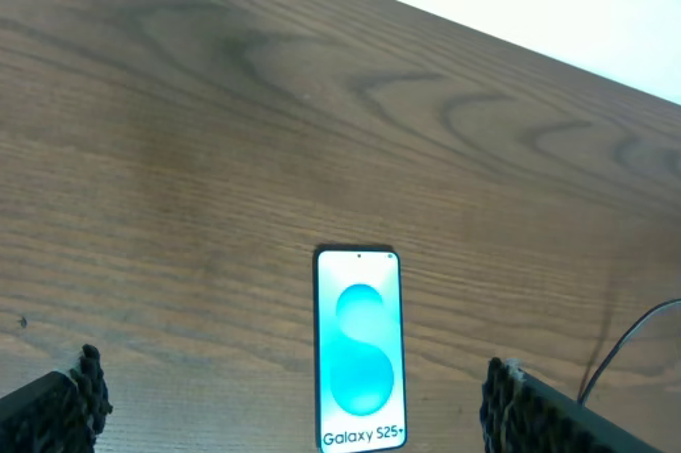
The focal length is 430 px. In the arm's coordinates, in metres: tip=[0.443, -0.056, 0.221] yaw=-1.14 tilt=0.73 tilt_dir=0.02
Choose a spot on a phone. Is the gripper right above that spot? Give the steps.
Phone: pixel (357, 307)
Going straight down, the gripper lands at: (187, 343)
Gap right in the picture ≈ 0.129 m
Gap up in the picture ≈ 0.028 m
Picture right, in the arm's axes = (cos(yaw), sin(yaw)) = (cos(-1.14), sin(-1.14)) = (0.418, -0.909)
Picture up, in the arm's axes = (-sin(yaw), cos(yaw)) = (0.909, 0.418)
Move = gap right × picture right + gap up × picture up = 0.129 × (0.418, -0.909) + 0.028 × (0.909, 0.418) = (0.079, -0.106) m
Target = tip + move = (0.443, -0.056) + (0.079, -0.106) = (0.522, -0.162) m
Distance to move = √(0.079² + (-0.106)²) = 0.132 m
Lined up (within 0.02 m)? 0.132 ≥ 0.02, so no
